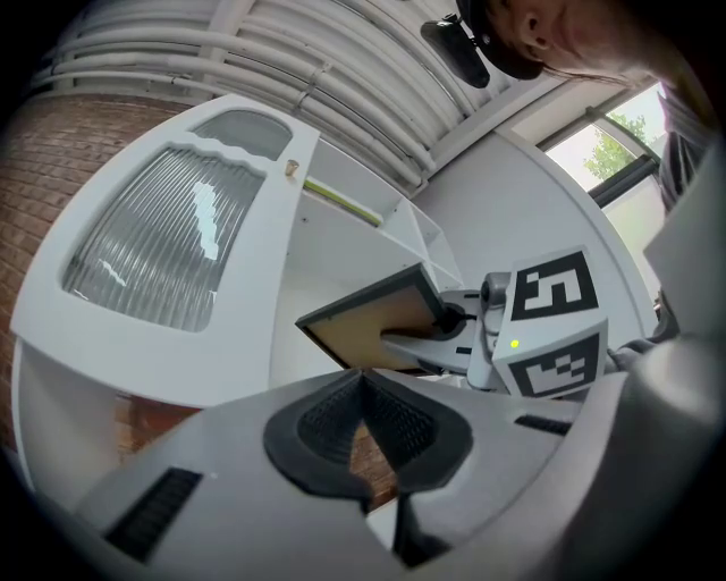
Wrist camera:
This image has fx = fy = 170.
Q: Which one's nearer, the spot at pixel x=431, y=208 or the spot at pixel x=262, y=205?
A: The spot at pixel x=262, y=205
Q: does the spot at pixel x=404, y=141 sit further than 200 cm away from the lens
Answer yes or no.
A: No
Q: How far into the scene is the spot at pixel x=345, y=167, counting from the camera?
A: 51.2 cm
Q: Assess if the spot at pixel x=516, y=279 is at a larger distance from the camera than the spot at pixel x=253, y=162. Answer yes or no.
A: No
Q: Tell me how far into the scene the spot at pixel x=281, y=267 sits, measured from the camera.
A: 18.1 cm
